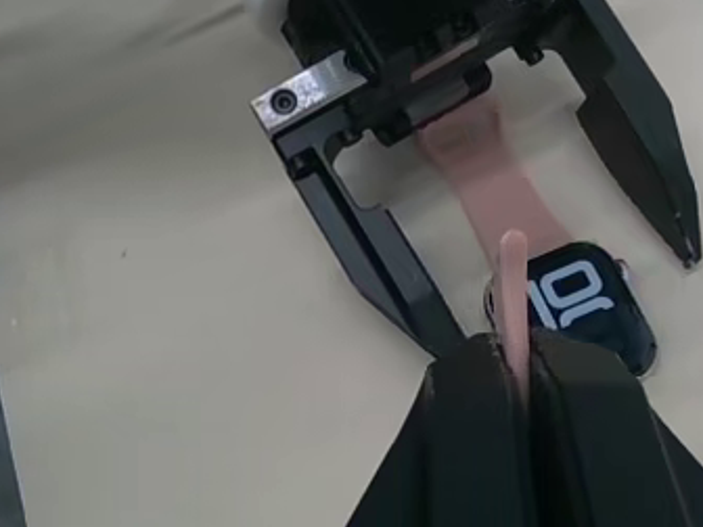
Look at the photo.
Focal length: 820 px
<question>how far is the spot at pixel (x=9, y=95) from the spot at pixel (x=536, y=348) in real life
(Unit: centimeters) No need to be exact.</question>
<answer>about 27 centimetres</answer>
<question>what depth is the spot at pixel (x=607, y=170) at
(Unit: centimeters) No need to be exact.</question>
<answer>about 23 centimetres</answer>
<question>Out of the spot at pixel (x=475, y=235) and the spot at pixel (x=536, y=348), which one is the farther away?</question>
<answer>the spot at pixel (x=475, y=235)</answer>
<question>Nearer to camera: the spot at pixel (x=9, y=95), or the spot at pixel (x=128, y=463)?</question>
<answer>the spot at pixel (x=128, y=463)</answer>
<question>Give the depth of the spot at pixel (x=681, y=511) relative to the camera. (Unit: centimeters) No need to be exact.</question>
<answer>about 6 centimetres</answer>
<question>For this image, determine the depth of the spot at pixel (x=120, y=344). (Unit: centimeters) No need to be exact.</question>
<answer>about 24 centimetres</answer>
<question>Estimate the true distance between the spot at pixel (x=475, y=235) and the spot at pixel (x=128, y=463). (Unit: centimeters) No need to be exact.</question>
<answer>about 11 centimetres</answer>
